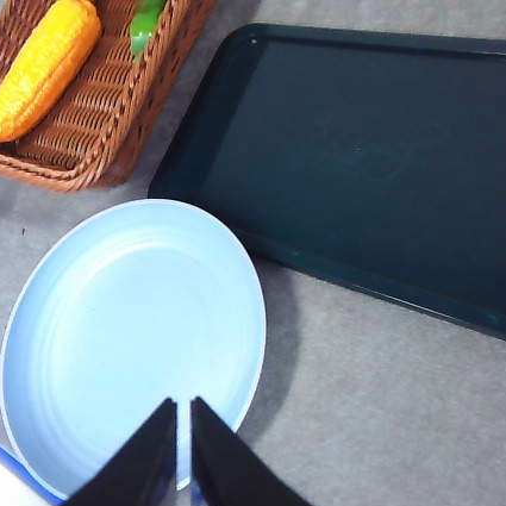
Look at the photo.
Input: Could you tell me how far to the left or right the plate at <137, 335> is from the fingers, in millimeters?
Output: left 30 millimeters
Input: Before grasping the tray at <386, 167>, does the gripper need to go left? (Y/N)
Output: N
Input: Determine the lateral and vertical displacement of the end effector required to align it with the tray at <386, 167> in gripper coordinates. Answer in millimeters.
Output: right 118 millimeters / up 22 millimeters
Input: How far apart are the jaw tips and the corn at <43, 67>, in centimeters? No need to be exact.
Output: roughly 39 centimeters
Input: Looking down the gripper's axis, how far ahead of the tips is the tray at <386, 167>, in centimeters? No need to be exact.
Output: roughly 21 centimeters
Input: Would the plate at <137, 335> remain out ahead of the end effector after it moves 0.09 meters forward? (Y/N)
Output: Y
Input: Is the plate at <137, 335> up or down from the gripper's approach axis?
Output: down
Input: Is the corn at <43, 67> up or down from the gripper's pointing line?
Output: up
